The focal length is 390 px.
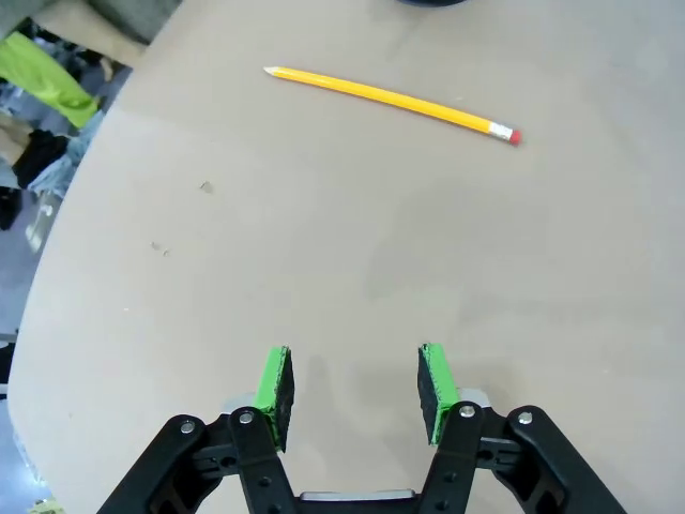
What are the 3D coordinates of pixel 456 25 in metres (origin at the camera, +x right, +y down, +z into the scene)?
(0.075, -0.153, 0.213)

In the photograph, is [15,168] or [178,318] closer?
[178,318]

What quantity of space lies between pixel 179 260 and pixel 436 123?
18.8 centimetres

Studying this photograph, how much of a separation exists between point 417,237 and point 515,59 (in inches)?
5.00

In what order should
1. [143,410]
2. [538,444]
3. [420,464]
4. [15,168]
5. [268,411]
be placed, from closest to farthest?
[538,444]
[268,411]
[420,464]
[143,410]
[15,168]

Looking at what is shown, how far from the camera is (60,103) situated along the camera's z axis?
1.580 m

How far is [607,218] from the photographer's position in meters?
0.166

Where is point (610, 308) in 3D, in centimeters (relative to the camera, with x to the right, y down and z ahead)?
(13.4, 2.4, 16.0)

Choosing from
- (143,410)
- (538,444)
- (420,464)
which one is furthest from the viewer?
(143,410)

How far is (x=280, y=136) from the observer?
0.240 m

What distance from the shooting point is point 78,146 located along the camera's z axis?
5.507ft

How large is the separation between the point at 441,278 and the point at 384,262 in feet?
0.102

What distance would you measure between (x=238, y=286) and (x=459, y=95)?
174 mm

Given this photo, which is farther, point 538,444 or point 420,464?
point 420,464

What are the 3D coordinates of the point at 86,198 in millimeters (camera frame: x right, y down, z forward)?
(-240, -59, 308)

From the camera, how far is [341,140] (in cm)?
22.4

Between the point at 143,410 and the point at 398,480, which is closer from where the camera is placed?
the point at 398,480

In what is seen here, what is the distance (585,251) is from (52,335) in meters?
0.429

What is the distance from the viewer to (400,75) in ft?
0.719

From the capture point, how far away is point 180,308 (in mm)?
245

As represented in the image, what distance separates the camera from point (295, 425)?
20.4cm

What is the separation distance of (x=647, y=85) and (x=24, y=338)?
59.2 cm

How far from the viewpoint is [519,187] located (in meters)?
0.185
